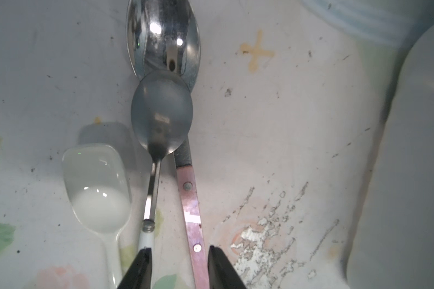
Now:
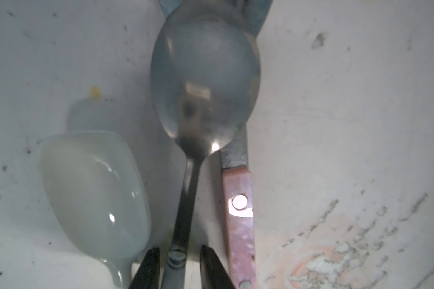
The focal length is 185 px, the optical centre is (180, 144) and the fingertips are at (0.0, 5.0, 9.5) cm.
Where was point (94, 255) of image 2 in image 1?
[93, 230]
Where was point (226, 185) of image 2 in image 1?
[179, 176]
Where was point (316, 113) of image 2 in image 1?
[232, 132]
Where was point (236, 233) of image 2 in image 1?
[187, 209]
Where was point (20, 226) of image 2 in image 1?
[38, 212]
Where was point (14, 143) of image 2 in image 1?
[41, 152]
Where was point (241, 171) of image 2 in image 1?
[187, 166]
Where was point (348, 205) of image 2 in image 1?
[261, 190]
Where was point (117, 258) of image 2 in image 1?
[109, 233]
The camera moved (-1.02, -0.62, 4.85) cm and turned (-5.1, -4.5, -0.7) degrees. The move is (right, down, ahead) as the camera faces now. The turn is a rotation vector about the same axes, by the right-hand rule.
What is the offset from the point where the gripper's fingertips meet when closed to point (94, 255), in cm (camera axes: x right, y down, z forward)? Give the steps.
Same point in image 1: (93, 230)
Lens distortion: small
Corrected for the turn = (93, 230) rotated by (5.1, 4.5, 0.7) degrees = (112, 207)
Parallax in y = 207 - 255 = -48 px
Pixels from centre = 207 - 144 = 63 px
Depth = (focal length × move down - pixels from centre × move ahead) / parallax = (185 × (-0.62) - 63 × 4.85) / (-48) = (-114.7 - 305.55) / (-48) = -420.25 / (-48) = 8.8 cm
Right of the camera ≈ -4.1 cm
Down from the camera ≈ 4.9 cm
From the fingertips = (right, down, depth) - fingertips = (-4.1, 4.9, 8.8) - (0.0, 5.0, 9.5) = (-4.1, -0.1, -0.7) cm
Between the fingers? maybe
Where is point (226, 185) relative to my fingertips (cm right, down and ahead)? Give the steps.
Same point in image 1: (179, 176)
Lens distortion: small
Corrected for the turn = (179, 176) rotated by (5.1, 4.5, 0.7) degrees = (193, 159)
Parallax in x = 193 - 226 = -33 px
Pixels from centre = 193 - 180 = 13 px
Depth = (focal length × move right - pixels from centre × move ahead) / parallax = (185 × (-1.02) - 13 × 4.85) / (-33) = (-188.7 - 63.05) / (-33) = -251.75 / (-33) = 7.6 cm
Right of the camera = (x - centre x) × depth / focal length = (226 - 180) × 7.6 / 185 = 1.9 cm
Down from the camera = (y - centre y) × depth / focal length = (185 - 144) × 7.6 / 185 = 1.7 cm
From the fingertips = (right, down, depth) - fingertips = (1.9, 1.7, 7.6) - (0.0, 5.0, 9.5) = (1.9, -3.3, -1.9) cm
Between the fingers? no
